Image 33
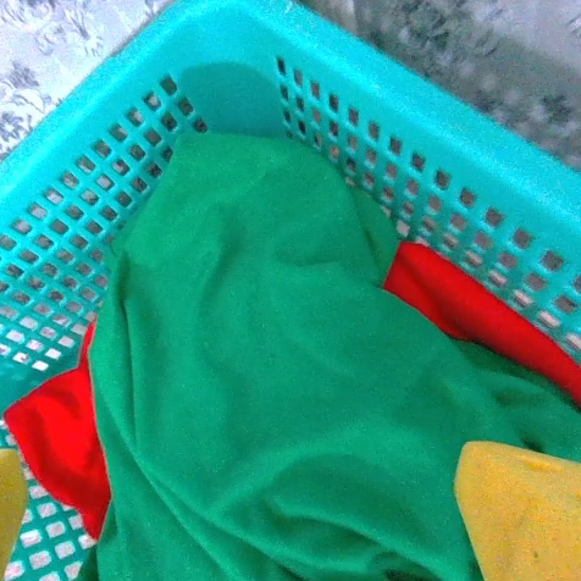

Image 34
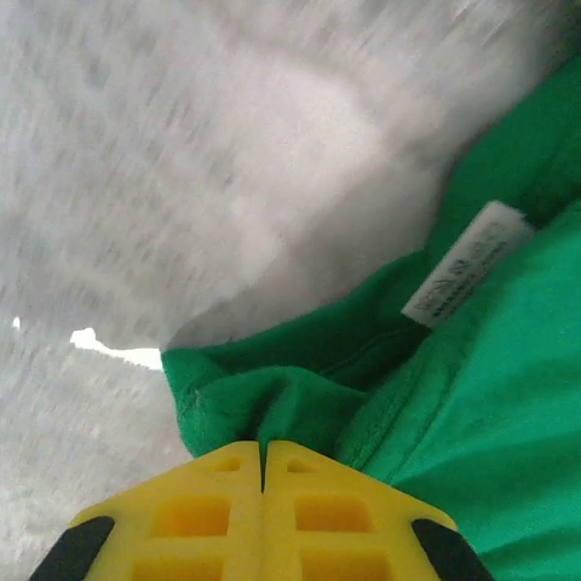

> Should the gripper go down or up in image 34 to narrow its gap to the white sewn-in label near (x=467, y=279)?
up
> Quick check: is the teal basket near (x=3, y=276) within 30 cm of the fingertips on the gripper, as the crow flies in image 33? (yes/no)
yes
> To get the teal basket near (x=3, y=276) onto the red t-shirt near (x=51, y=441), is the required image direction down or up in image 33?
down
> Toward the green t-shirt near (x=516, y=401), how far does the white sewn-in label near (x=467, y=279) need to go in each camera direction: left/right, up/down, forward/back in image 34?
1.0 cm right / 2.8 cm down / 0.3 cm back
